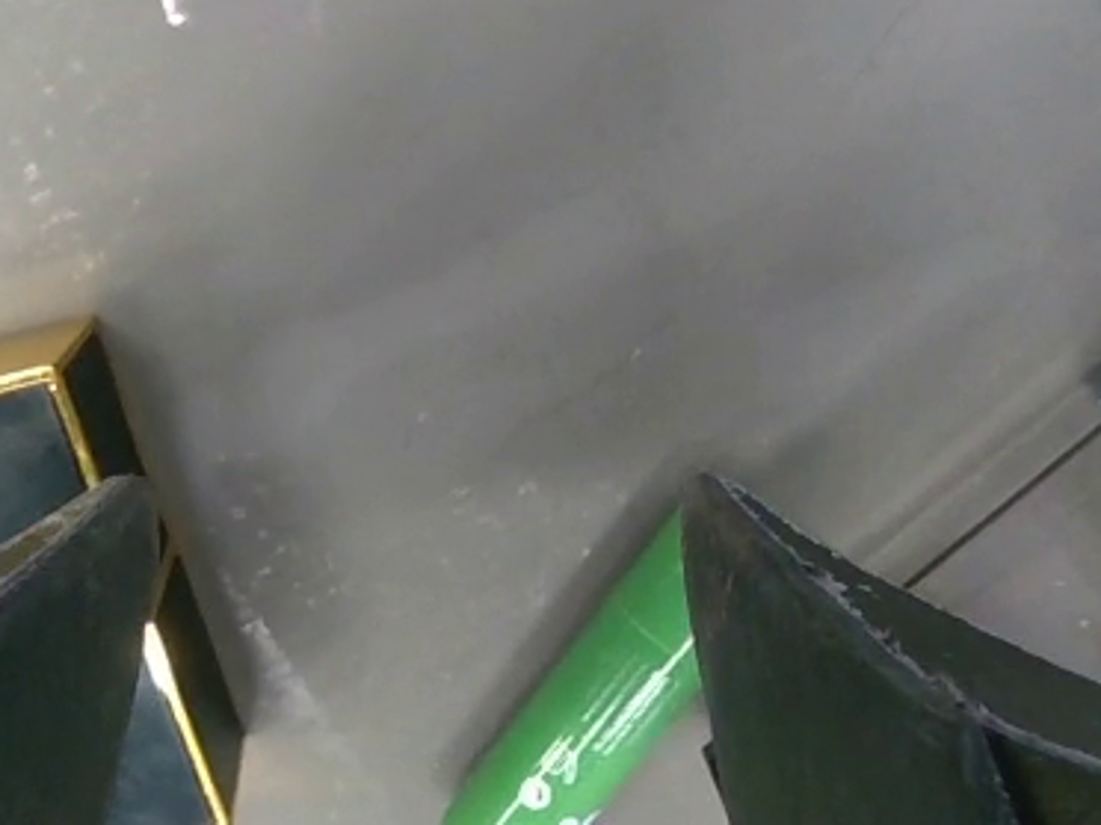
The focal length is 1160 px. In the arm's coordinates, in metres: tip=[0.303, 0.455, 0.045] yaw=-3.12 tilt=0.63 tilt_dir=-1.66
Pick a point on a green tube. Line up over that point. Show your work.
Green tube: pixel (620, 687)
Going straight down, the gripper lands at: (406, 437)
Gap right in the picture ≈ 0.031 m
Gap up in the picture ≈ -0.036 m
Picture right, in the arm's axes = (cos(yaw), sin(yaw)) = (cos(-3.12), sin(-3.12)) = (-1.000, -0.022)
Picture up, in the arm's axes = (-sin(yaw), cos(yaw)) = (0.022, -1.000)
Move = gap right × picture right + gap up × picture up = 0.031 × (-1.000, -0.022) + (-0.036) × (0.022, -1.000) = (-0.032, 0.035) m
Target = tip + move = (0.303, 0.455) + (-0.032, 0.035) = (0.271, 0.490) m
Distance to move = √((-0.032)² + 0.035²) = 0.047 m
Lined up already (within 0.02 m)? 0.047 ≥ 0.02, so no
